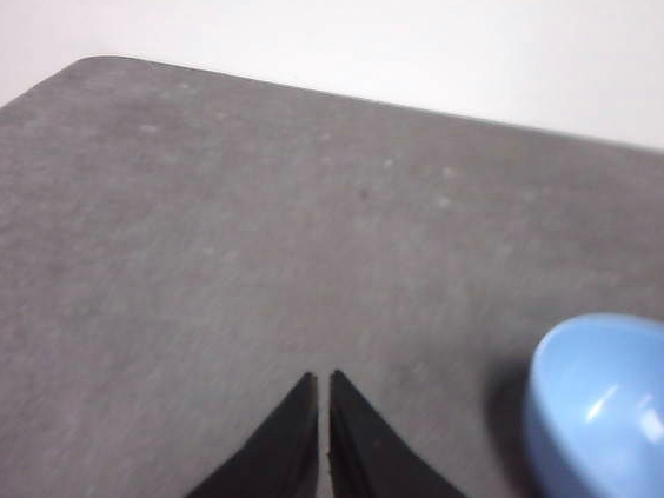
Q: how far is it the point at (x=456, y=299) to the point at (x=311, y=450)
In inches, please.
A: About 11.1 in
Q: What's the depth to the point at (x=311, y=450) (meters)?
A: About 0.103 m
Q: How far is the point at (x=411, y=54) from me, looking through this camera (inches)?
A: About 26.7 in
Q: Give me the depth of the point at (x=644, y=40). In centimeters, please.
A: About 67.0 cm
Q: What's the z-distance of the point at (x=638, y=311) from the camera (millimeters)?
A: About 402 mm
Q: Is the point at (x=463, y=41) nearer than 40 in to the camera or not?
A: Yes
